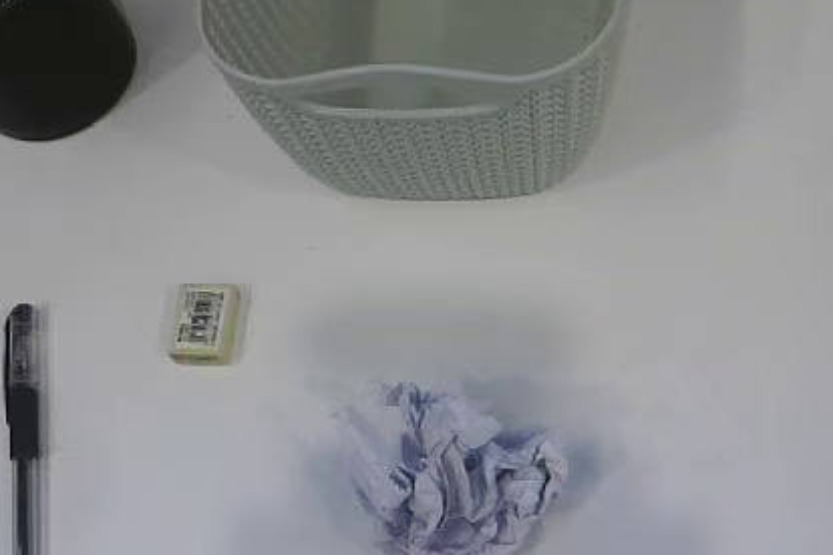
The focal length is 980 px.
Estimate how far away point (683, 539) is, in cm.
35.5
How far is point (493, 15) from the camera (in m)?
0.440
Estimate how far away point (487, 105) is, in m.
0.332
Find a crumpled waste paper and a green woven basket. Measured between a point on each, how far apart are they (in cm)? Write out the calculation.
Crumpled waste paper: at (445, 475), depth ≈ 32.6 cm
Green woven basket: at (411, 99), depth ≈ 33.2 cm
Offset across the image ≈ 12.6 cm
Depth offset = 33.2 − 32.6 = 0.6 cm
Straight-line distance = √(offset across the image² + depth offset²) = √(12.6² + 0.6²) = 12.6 cm
